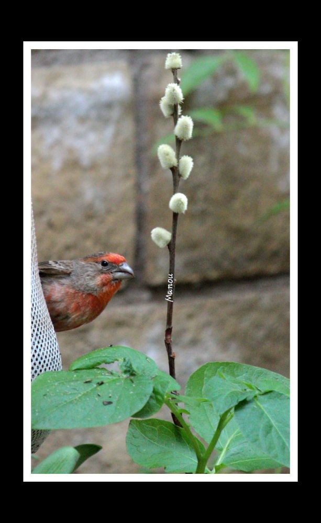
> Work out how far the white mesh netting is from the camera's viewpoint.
592 mm
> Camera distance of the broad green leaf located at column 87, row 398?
502 mm
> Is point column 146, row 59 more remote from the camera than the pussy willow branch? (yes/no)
yes
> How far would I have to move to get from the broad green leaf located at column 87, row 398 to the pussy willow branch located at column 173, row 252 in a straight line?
100 mm
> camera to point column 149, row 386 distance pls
502 mm
